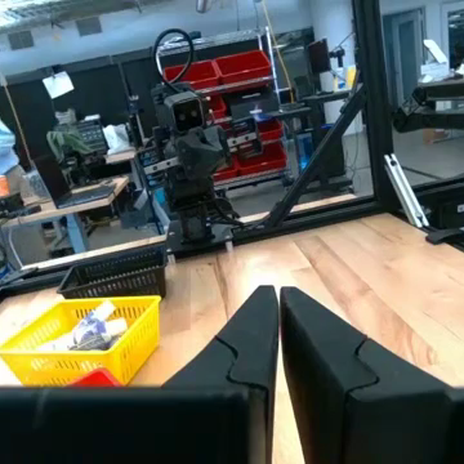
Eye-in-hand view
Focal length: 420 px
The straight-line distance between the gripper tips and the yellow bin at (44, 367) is 39.3 centimetres.
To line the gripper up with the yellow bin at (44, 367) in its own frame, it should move 21.1 centimetres to the left and 21.4 centimetres down.
